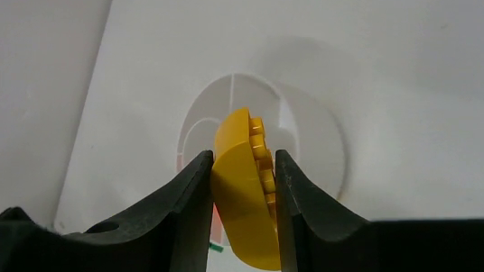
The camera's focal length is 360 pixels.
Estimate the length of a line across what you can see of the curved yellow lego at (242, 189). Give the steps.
True size ≈ 6.3 cm
Edges: (238, 110), (247, 264)
Size in the image = √((247 - 238)² + (264 - 110)²) = 154 px
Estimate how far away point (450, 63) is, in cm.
28.4
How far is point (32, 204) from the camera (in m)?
0.75
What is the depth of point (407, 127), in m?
0.30
